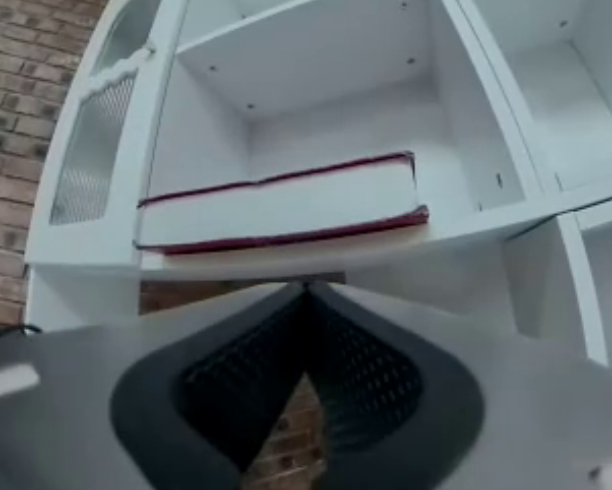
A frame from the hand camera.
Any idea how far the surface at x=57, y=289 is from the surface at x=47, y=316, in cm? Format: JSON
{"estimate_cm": 5.0}
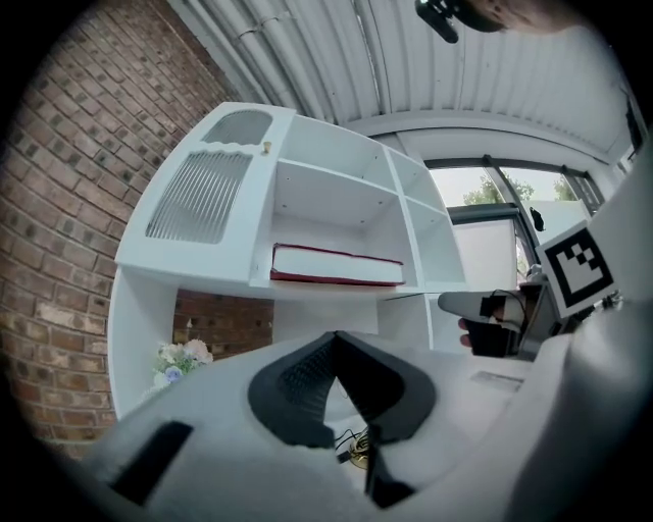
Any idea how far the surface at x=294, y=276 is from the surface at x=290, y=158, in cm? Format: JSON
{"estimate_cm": 63.5}
